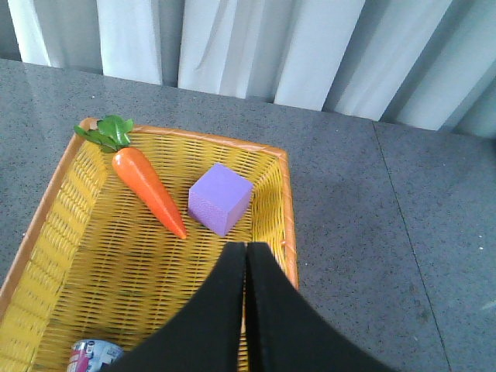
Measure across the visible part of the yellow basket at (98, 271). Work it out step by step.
True size ~ 29.5 cm
Edges: (16, 255), (294, 233)
Size in the image = sqrt((294 - 16)**2 + (255 - 233)**2) = 279 px
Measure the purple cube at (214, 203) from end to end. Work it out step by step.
True size ~ 7.9 cm
Edges: (202, 223), (235, 173)
Size in the image = sqrt((235 - 202)**2 + (223 - 173)**2) = 60 px
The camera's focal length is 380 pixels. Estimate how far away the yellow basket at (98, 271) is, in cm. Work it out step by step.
Distance from the camera = focal length * true size / size in the image = 380 * 29.5 / 279 = 40.2 cm
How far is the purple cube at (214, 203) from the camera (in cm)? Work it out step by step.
Distance from the camera = focal length * true size / size in the image = 380 * 7.9 / 60 = 50.0 cm
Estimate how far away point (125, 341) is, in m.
0.403
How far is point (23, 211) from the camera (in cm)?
48.5
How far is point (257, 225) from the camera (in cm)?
52.3
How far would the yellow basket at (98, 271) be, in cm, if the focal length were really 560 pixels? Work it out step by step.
Distance from the camera = focal length * true size / size in the image = 560 * 29.5 / 279 = 59.2 cm
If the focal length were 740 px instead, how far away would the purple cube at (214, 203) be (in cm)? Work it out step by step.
Distance from the camera = focal length * true size / size in the image = 740 * 7.9 / 60 = 97.4 cm
